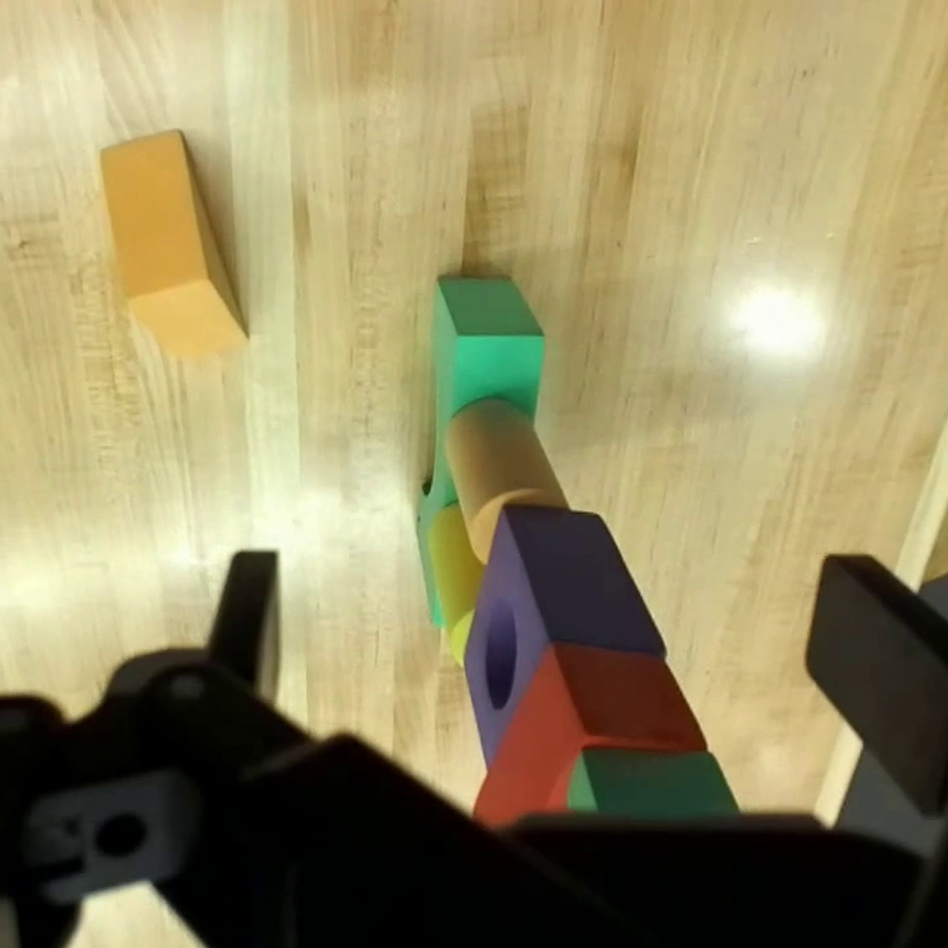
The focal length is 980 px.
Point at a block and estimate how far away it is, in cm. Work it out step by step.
Position in the image: (177, 288)
Endpoints: (129, 142), (199, 354)
Span in the image = √((199 - 129)² + (354 - 142)²) = 223 px
Physical span ≈ 9.9 cm
Distance from the camera = focal length · physical span / span in the image = 980 · 9.9 / 223 = 43.5 cm
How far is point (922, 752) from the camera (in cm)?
13.0
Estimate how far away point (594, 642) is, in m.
0.291
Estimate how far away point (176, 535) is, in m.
0.533
